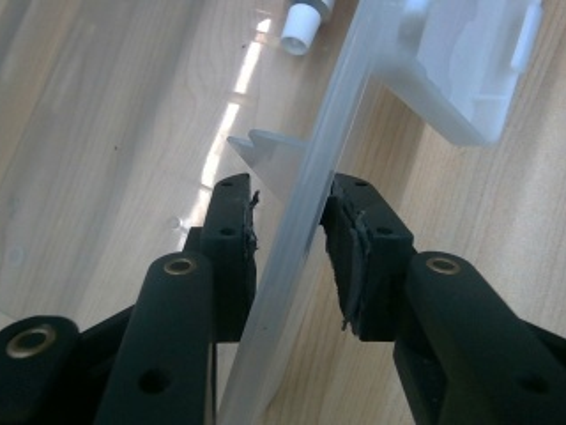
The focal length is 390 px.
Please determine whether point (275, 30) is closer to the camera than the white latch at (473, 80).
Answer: nope
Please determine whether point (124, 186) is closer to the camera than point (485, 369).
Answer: nope
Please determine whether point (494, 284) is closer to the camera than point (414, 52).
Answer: nope
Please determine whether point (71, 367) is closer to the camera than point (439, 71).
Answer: yep
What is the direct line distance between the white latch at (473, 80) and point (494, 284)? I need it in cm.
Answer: 8.2 cm
